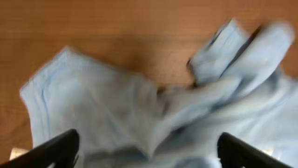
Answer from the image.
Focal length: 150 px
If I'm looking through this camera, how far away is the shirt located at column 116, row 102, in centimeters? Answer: Approximately 16.4 cm
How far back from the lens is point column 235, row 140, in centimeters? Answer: Approximately 7.9 cm
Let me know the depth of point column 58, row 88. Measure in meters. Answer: Approximately 0.162 m
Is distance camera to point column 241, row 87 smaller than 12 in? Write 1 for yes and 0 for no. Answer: 1
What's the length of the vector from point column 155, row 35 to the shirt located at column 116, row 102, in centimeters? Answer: Approximately 8.2 cm
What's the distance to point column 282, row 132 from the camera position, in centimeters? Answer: Approximately 16.6 cm
